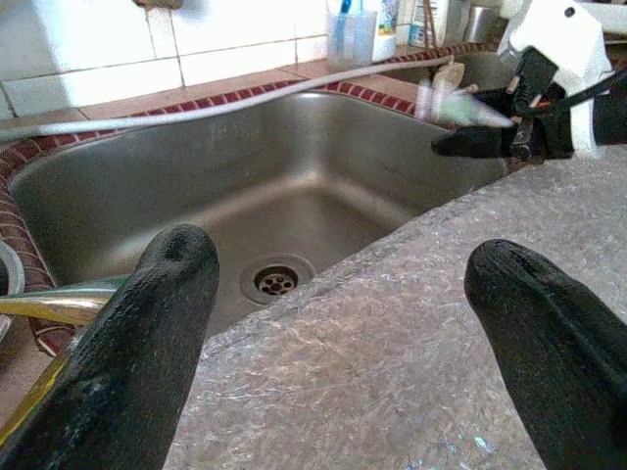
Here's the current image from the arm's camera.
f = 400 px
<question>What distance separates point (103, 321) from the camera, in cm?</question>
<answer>Looks like 6.4 cm.</answer>
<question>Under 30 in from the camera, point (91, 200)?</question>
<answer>Yes.</answer>
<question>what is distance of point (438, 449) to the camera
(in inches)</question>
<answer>Point (438, 449) sits about 5.1 in away.</answer>
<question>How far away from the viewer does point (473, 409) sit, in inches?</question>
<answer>5.5 in or so.</answer>
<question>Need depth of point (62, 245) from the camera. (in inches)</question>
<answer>Maybe 14.9 in.</answer>
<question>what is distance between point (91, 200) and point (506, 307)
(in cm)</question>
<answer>The distance is about 42.7 cm.</answer>
